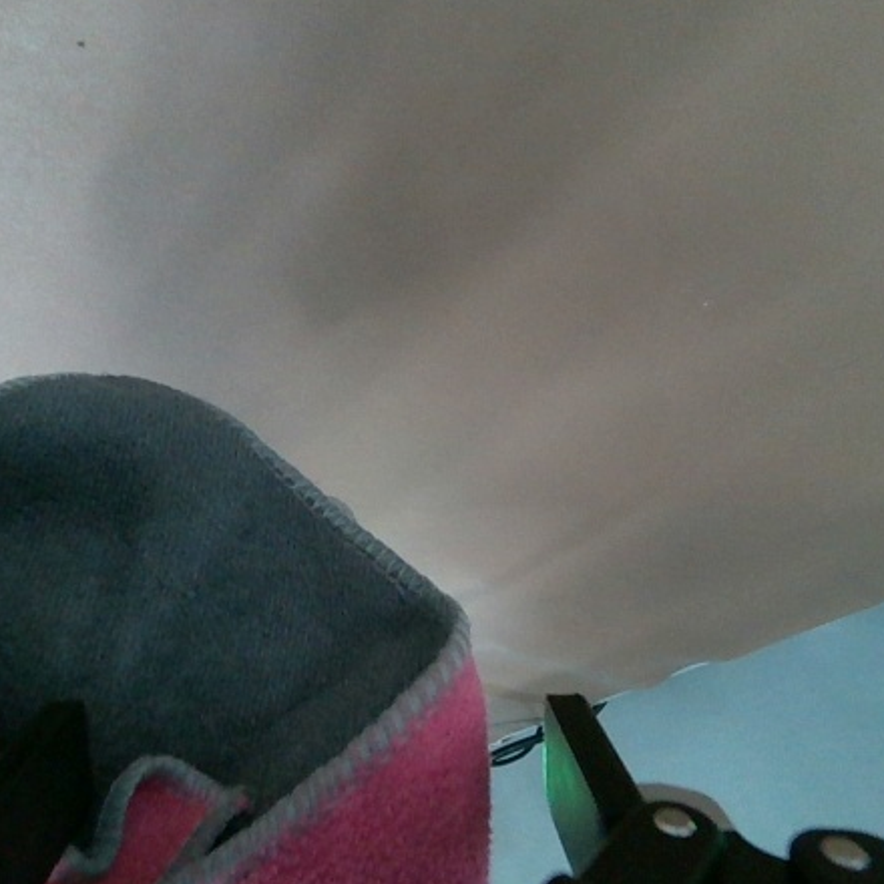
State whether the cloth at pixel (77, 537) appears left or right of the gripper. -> left
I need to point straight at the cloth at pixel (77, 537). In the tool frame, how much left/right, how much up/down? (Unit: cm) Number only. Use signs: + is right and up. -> -6.7, 2.5
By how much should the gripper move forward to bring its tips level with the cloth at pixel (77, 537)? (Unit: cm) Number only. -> 4.6
